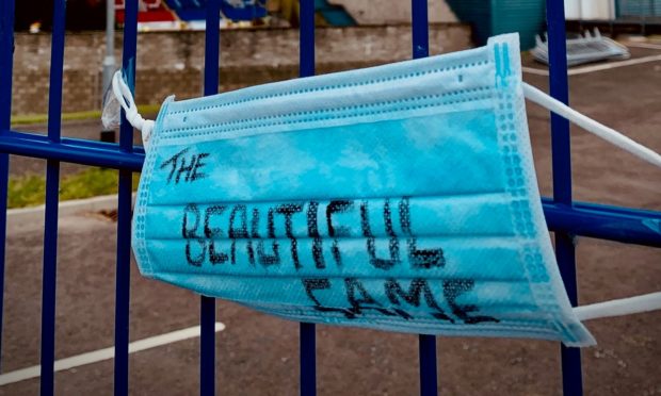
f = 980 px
Operator: What's the actual width across the mask ear loop at (x=629, y=147), in inches?
Robot: 2.8 inches
Operator: Where along the depth axis is the mask ear loop at (x=629, y=147), counting from the camera, in inches?
Robot: 13.2 inches
Operator: distance from camera to the white tie on railing at (x=131, y=108), in inches?
Robot: 17.6 inches
